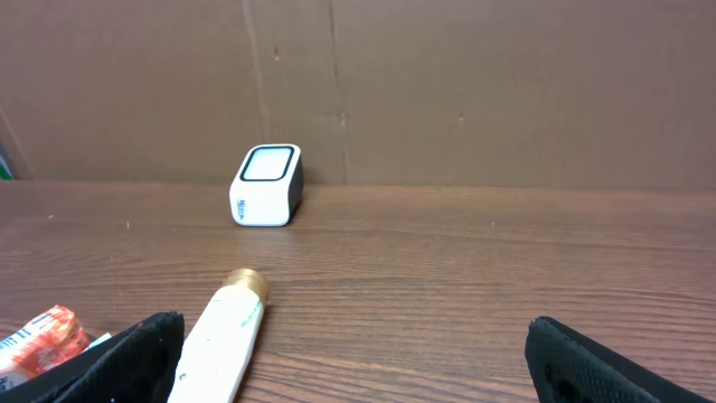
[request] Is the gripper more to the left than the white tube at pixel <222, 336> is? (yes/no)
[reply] No.
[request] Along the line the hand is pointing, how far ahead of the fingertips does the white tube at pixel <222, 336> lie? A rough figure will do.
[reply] 0.15 m.
